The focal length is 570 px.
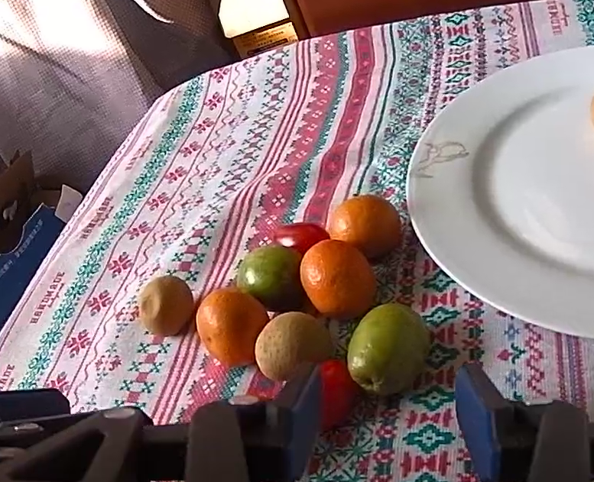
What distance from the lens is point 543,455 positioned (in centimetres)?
7.2

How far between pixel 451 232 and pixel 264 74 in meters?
0.250

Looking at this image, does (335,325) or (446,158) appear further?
(446,158)

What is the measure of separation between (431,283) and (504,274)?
0.113ft

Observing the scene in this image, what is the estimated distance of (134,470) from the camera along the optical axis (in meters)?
0.082

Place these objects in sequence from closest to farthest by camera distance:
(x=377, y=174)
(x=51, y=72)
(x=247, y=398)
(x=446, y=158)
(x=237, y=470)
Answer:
(x=237, y=470), (x=247, y=398), (x=446, y=158), (x=377, y=174), (x=51, y=72)

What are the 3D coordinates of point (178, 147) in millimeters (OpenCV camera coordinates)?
(-90, -69, 417)

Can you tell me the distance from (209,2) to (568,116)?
461mm

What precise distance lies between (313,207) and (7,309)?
0.399 metres

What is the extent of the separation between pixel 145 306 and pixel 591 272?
19.5cm

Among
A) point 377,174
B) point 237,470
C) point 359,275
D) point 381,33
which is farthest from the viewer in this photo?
point 381,33

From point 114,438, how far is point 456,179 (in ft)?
0.679

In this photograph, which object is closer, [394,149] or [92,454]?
[92,454]

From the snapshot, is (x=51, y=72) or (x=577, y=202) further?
(x=51, y=72)

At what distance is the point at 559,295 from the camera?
0.185m

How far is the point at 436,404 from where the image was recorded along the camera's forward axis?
0.618 ft

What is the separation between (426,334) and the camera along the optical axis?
0.639 ft

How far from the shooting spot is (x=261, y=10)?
576 millimetres

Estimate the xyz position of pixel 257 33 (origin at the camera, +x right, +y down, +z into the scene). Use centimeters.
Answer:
(-5.0, -23.2, 61.1)

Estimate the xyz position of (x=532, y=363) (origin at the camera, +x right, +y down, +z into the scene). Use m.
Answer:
(0.079, 0.042, 0.179)

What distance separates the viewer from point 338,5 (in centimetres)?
42.0

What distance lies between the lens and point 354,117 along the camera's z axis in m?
0.349

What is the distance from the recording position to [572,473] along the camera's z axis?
2.60 inches
